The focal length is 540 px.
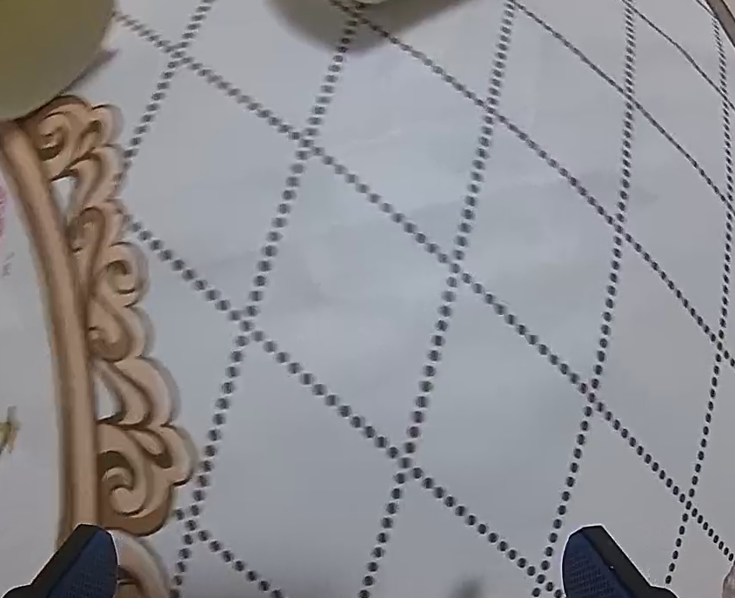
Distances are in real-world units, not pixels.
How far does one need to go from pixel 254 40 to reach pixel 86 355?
126mm

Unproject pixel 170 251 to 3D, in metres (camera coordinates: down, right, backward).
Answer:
(-0.016, -0.062, -0.162)

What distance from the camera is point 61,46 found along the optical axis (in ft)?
0.499

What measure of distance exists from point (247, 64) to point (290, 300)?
90mm

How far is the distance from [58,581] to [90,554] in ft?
0.045

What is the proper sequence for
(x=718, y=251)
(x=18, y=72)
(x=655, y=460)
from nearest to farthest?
(x=18, y=72)
(x=655, y=460)
(x=718, y=251)

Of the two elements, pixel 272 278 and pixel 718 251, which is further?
pixel 718 251

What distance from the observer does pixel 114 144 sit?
6.58 inches

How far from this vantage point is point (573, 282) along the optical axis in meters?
0.176

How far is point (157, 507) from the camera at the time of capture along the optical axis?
14.6 cm

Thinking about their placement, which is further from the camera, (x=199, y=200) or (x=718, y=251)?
(x=718, y=251)

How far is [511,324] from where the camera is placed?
0.559 ft

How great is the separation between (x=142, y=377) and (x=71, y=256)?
0.048 meters

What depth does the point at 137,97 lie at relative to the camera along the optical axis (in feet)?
0.563

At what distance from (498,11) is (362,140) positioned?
0.296 ft

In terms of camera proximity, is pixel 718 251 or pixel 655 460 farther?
pixel 718 251

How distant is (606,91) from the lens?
0.643ft

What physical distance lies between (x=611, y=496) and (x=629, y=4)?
0.222 metres

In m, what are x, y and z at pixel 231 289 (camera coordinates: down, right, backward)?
(-0.003, -0.042, -0.162)

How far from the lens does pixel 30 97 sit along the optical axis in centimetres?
15.8

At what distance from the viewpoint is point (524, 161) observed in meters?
0.183

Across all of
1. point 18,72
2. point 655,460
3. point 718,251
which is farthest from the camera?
point 718,251

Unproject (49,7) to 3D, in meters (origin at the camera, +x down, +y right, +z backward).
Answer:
(-0.101, -0.101, -0.135)
